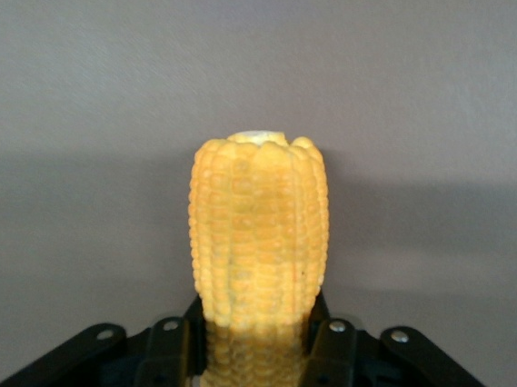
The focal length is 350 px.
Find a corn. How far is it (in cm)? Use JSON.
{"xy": [259, 204], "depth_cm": 12.3}
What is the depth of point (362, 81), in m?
0.154
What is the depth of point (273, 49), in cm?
15.3
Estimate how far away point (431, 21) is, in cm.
15.0
